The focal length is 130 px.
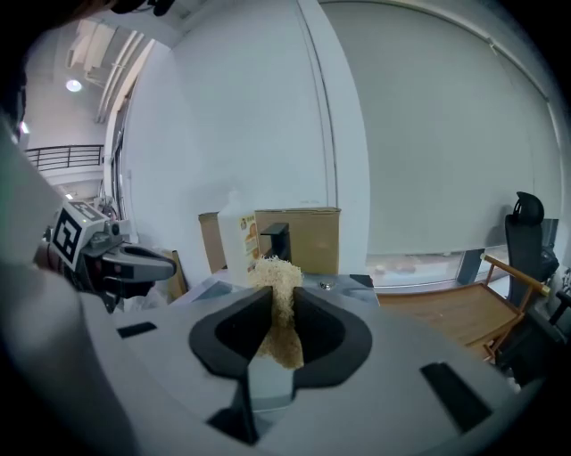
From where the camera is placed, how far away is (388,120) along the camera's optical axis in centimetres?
42.0

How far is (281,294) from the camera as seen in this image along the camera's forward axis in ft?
0.32

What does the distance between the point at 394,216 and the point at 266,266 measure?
0.64m

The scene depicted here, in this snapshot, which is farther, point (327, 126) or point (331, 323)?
point (327, 126)

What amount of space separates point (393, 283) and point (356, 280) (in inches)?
12.71

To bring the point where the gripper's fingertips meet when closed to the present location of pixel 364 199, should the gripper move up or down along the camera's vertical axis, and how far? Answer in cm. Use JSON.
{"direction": "up", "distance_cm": 12.1}

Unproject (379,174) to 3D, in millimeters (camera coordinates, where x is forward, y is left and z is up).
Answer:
(493, -404, 213)

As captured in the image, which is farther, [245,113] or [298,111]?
[245,113]

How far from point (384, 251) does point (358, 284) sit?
34.8cm

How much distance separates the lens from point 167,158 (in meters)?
0.63

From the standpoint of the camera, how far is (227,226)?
1.100ft

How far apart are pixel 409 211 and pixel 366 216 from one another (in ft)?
1.13

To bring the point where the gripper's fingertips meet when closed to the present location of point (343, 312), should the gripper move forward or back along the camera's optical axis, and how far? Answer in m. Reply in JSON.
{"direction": "back", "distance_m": 0.045}

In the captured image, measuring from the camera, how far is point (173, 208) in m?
0.68

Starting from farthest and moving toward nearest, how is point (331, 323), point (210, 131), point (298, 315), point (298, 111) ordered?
point (210, 131) > point (298, 111) > point (298, 315) > point (331, 323)

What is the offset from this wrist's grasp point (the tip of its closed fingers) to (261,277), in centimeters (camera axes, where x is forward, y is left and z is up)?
(0.7, 1.4, 0.5)

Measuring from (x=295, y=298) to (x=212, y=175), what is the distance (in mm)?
614

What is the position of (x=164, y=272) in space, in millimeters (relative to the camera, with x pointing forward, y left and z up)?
(139, 163, -66)

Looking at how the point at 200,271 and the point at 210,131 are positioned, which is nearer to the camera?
the point at 210,131

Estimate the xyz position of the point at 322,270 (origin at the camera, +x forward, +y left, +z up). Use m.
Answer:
(0.422, -0.122, -0.155)

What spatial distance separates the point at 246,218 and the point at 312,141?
316 millimetres

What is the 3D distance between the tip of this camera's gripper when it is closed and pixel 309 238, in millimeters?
322

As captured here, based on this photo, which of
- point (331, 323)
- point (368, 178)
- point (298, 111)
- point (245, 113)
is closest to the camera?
point (331, 323)

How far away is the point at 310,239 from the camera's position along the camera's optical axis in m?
0.42

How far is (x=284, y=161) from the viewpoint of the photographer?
0.43 meters

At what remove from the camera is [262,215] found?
45.5 cm

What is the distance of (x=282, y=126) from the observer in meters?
0.41
